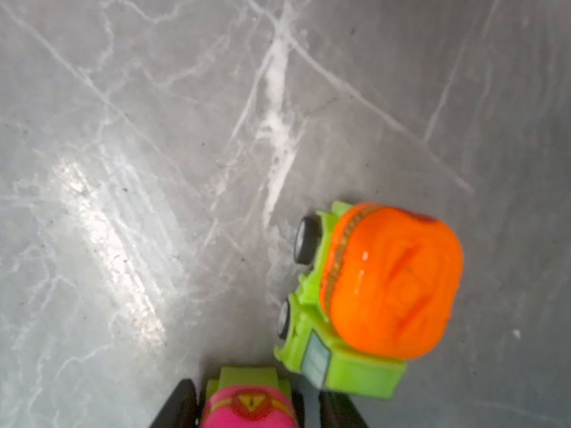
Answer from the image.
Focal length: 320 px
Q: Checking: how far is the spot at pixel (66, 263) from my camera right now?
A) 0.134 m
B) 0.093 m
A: B
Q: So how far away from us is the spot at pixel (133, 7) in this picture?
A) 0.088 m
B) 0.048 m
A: A
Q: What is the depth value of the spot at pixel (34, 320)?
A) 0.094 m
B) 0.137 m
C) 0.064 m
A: A
